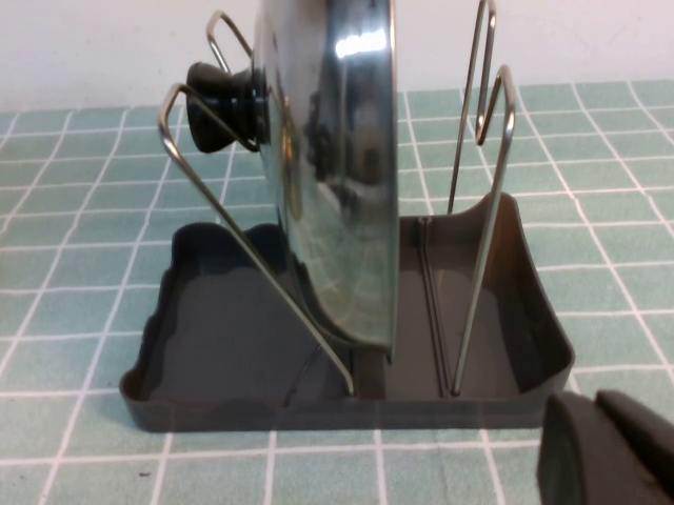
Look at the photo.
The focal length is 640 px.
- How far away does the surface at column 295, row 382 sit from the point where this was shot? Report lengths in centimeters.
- Roughly 33.1cm.
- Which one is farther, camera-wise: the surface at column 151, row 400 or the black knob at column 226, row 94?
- It would be the surface at column 151, row 400.
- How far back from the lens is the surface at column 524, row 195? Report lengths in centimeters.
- 45.8cm from the camera.
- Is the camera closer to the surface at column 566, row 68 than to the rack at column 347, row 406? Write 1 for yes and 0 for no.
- 0
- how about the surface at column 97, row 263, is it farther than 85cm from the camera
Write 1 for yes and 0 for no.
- 0
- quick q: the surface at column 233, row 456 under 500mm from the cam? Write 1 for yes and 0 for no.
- 1
